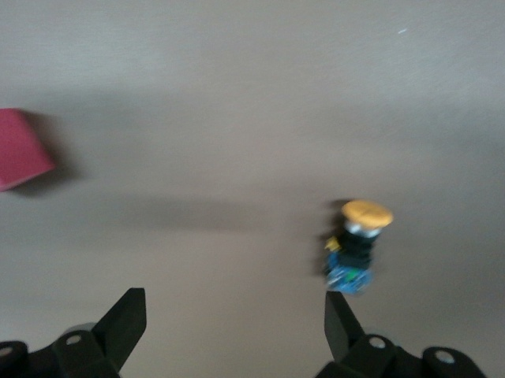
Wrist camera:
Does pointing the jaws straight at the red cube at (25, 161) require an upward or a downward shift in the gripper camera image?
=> Up.
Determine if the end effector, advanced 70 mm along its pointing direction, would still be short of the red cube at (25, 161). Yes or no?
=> Yes.
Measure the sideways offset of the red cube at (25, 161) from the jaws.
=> 179 mm to the left.
